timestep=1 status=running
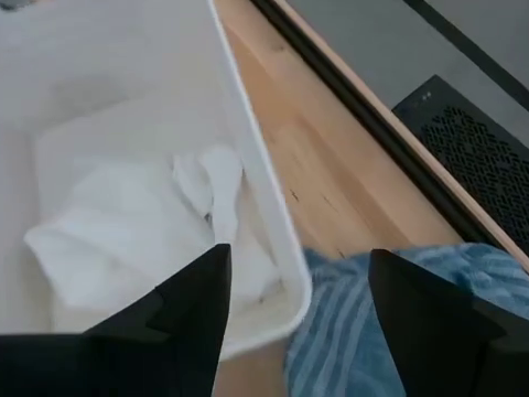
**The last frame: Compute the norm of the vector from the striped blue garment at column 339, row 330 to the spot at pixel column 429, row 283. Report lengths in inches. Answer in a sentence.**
The distance from the striped blue garment at column 339, row 330 to the spot at pixel column 429, row 283 is 9.8 in.

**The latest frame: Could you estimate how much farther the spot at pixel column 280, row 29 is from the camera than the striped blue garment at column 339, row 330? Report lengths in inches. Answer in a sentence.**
The front-to-back separation from the striped blue garment at column 339, row 330 back to the spot at pixel column 280, row 29 is 8.2 in.

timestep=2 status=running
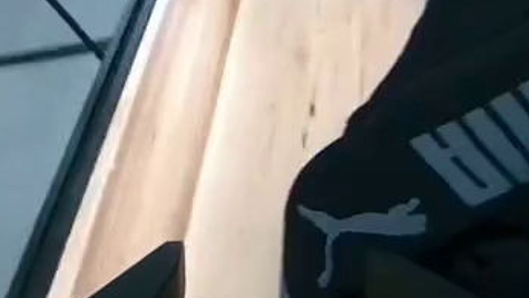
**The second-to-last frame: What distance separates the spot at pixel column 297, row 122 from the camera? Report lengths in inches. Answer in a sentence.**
Looking through the camera, the spot at pixel column 297, row 122 is about 18.4 in away.

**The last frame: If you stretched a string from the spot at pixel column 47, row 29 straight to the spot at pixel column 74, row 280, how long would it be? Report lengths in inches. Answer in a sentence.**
The distance separating the spot at pixel column 47, row 29 and the spot at pixel column 74, row 280 is roughly 75.0 in.

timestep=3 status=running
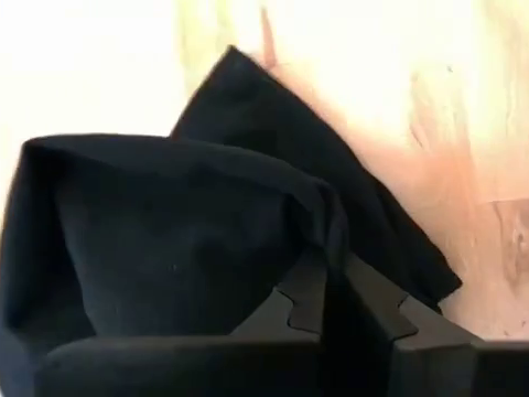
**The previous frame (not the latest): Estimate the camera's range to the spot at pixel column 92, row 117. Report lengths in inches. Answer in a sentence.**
The spot at pixel column 92, row 117 is at a depth of 9.4 in.

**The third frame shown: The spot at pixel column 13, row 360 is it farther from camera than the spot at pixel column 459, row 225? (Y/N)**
Y.

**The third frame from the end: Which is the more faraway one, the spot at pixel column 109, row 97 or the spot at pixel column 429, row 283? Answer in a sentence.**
Between the spot at pixel column 429, row 283 and the spot at pixel column 109, row 97, the one that lies farther from the camera is the spot at pixel column 109, row 97.

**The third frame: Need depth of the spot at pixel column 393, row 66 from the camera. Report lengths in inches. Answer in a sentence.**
Measured from the camera, the spot at pixel column 393, row 66 is 5.2 in away.

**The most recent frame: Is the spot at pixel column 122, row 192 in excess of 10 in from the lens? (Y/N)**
N.

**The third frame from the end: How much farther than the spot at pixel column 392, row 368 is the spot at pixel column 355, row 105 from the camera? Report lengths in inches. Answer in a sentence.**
The difference in camera distance, the spot at pixel column 355, row 105 minus the spot at pixel column 392, row 368, is 7.8 in.

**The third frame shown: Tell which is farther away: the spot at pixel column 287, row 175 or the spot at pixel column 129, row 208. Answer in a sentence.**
Between the spot at pixel column 129, row 208 and the spot at pixel column 287, row 175, the one that lies farther from the camera is the spot at pixel column 129, row 208.

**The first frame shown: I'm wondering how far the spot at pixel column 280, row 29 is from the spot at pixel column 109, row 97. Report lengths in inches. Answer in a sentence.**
The actual distance between the spot at pixel column 109, row 97 and the spot at pixel column 280, row 29 is close to 10.1 in.

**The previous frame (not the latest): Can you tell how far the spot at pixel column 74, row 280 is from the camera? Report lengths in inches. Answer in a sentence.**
The distance from the camera to the spot at pixel column 74, row 280 comes out to 7.1 in.

